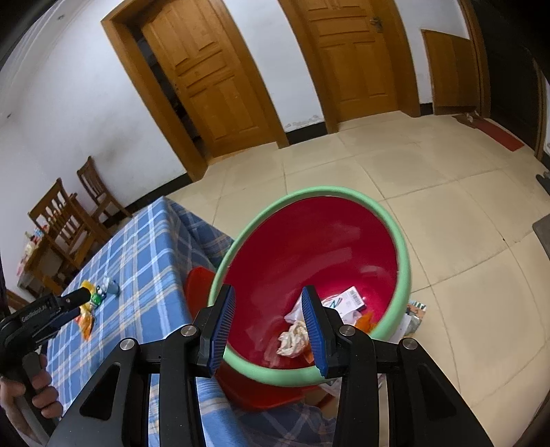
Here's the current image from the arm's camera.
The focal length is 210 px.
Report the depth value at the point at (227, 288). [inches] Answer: Roughly 4.3 inches
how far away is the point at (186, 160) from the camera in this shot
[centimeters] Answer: Roughly 179.0 centimeters
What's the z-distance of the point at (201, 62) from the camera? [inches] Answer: Roughly 53.3 inches
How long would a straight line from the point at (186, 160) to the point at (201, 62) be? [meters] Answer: Roughly 0.973 meters
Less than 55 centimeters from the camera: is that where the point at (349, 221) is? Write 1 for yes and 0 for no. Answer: 1
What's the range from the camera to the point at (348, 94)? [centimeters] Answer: Roughly 152.6 centimeters
